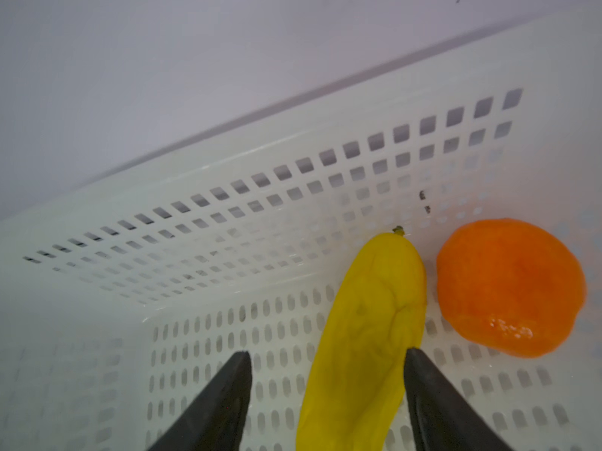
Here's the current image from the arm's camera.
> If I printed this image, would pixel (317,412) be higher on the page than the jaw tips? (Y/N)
N.
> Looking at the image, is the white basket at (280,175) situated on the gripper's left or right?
left
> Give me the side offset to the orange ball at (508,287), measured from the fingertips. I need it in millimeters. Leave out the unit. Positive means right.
82
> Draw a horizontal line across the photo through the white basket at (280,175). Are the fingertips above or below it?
Below.
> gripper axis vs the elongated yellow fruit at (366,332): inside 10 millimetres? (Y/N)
N.
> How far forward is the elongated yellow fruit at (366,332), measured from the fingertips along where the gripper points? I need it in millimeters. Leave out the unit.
23
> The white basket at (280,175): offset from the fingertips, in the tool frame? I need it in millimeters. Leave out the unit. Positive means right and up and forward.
(-19, 51, 52)
